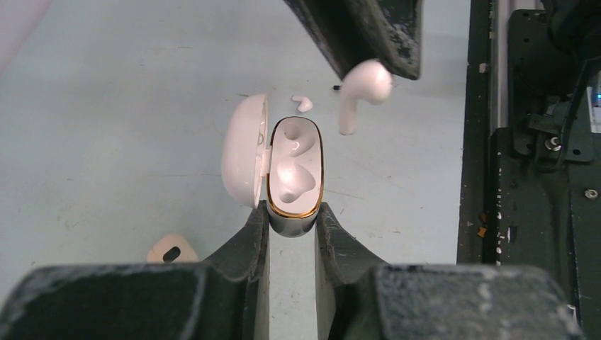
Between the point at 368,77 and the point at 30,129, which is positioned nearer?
the point at 368,77

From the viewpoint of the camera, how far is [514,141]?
30.8 cm

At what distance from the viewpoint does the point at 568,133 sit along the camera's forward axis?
293mm

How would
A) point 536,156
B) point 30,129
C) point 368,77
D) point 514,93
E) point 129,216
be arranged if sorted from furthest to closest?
point 30,129 → point 129,216 → point 514,93 → point 536,156 → point 368,77

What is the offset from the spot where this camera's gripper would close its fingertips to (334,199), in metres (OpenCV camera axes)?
(0.036, 0.013, 0.176)

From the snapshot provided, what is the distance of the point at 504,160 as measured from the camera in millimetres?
310

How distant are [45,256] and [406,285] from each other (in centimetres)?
45.8

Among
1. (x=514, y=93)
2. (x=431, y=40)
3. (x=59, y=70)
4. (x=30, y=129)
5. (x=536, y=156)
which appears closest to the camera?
(x=536, y=156)

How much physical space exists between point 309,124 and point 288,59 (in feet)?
0.994

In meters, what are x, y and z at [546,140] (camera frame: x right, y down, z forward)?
(0.241, -0.030, 0.299)

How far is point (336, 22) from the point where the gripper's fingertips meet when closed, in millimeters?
84

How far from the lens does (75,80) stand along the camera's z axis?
1.521 ft

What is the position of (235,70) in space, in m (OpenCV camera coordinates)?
(-0.092, -0.138, 0.419)

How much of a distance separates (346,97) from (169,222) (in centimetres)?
30.5

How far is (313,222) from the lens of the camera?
12.1cm

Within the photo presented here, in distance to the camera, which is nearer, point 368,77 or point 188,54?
point 368,77

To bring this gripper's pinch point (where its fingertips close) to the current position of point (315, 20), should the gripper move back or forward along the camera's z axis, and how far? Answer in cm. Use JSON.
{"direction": "back", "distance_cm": 4.7}

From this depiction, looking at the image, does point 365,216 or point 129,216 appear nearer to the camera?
point 365,216

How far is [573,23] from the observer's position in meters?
0.243

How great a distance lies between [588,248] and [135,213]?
0.458 m

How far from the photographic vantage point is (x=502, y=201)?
0.968 ft

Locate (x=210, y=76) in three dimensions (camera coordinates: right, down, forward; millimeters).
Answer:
(-129, -132, 422)

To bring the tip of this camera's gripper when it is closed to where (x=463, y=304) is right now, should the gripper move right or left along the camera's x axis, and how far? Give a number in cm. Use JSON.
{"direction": "right", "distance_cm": 1.9}

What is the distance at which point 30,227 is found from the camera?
37.3 cm

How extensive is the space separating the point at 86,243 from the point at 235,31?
343mm

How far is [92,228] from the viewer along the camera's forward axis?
35.9cm

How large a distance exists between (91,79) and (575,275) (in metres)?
0.634
